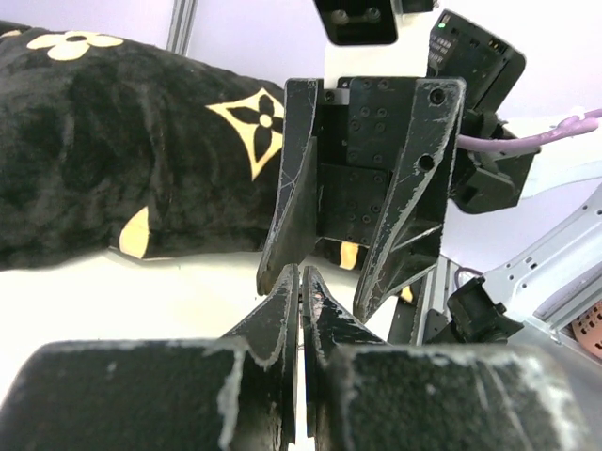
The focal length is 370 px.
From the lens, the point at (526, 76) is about 627 mm away.
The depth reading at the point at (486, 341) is 480 mm.
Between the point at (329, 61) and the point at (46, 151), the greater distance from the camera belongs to the point at (46, 151).
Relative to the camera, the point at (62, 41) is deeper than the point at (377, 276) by 275 mm.
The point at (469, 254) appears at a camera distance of 815 mm.
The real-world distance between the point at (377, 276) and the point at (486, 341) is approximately 401 mm.
